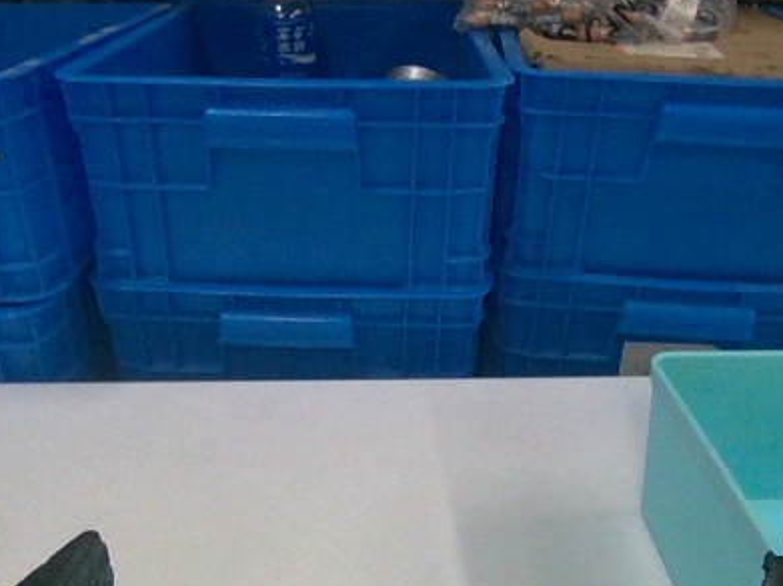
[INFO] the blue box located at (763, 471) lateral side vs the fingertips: right
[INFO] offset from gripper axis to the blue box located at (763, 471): right by 216 mm; down by 226 mm
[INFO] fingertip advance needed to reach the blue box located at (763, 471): 297 mm
